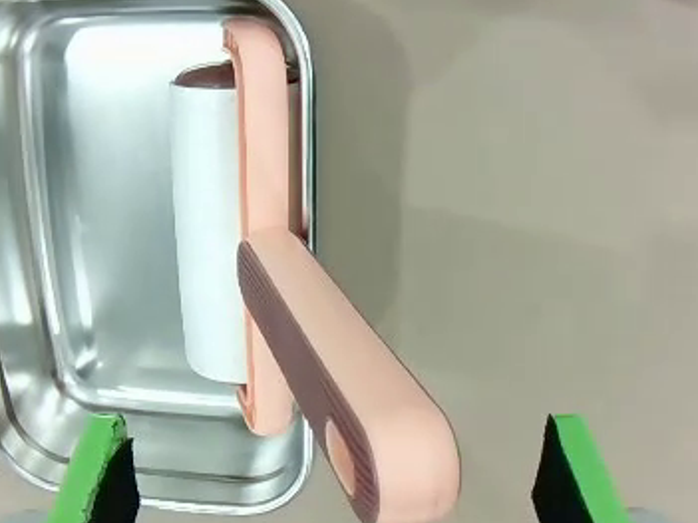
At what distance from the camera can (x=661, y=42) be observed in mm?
235

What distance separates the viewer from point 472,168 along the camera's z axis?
0.842ft

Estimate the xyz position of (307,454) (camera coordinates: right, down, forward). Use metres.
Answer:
(-0.014, 0.066, 0.240)

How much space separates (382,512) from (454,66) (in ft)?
0.566

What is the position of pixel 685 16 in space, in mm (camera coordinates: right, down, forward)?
(121, -88, 231)

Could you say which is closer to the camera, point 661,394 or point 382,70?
point 382,70

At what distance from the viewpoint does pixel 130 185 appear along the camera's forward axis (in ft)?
0.874

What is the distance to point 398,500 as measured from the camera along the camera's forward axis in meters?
0.113

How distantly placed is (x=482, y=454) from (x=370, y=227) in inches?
4.46

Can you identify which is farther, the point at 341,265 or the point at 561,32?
the point at 341,265

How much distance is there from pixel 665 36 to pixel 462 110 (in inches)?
3.15

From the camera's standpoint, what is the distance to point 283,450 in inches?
10.05

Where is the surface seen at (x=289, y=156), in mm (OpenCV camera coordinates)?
(-17, -30, 204)

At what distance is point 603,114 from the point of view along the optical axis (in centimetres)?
24.6

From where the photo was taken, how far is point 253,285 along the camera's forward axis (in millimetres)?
190

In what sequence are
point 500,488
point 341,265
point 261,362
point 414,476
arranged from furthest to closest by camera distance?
point 500,488
point 341,265
point 261,362
point 414,476

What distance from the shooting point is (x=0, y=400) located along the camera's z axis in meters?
0.251

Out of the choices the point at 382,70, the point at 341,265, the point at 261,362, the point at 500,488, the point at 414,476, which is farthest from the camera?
the point at 500,488

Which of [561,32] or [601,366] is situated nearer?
[561,32]

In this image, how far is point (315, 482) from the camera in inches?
12.27

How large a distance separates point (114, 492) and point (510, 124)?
189mm

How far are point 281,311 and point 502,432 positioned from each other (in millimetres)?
166

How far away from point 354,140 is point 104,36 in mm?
100
